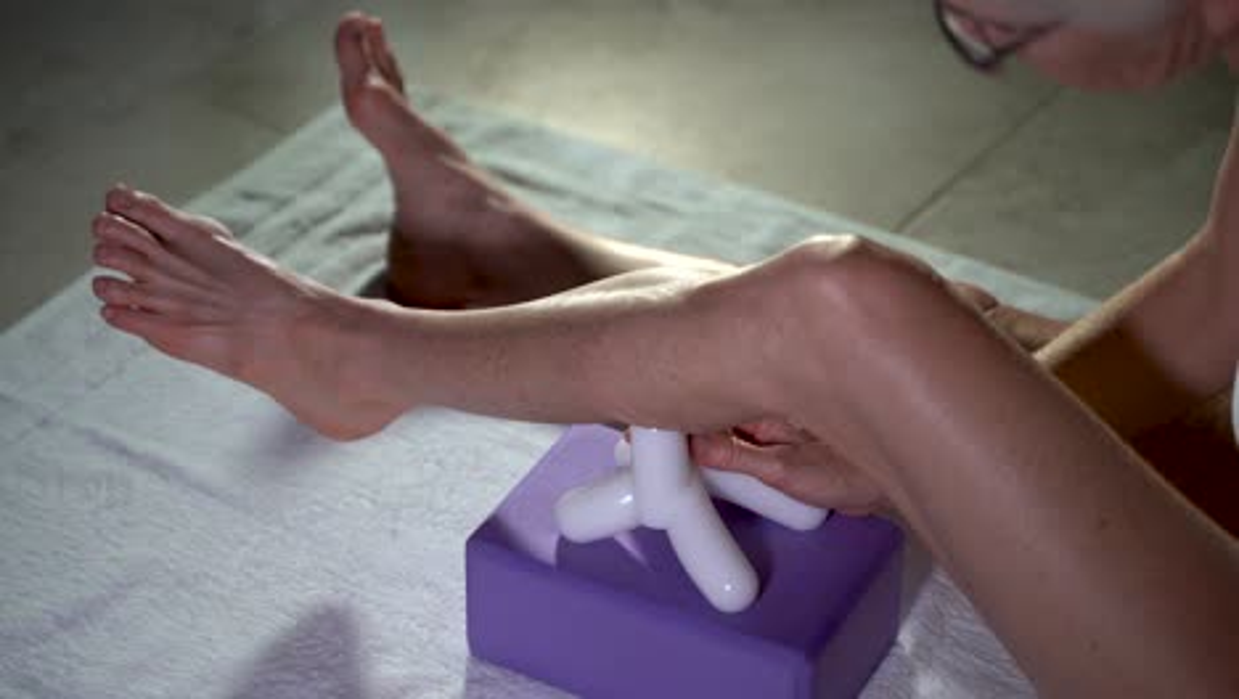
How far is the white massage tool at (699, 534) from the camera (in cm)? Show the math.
Edges: (560, 496), (756, 599)
Real span across the view ≈ 14.8 cm
Span in the image = √((756 - 560)² + (599 - 496)²) = 221 px
Focal length ≈ 1920 px
Distance from the camera = focal length · real span / span in the image = 1920 · 14.8 / 221 = 128.6 cm
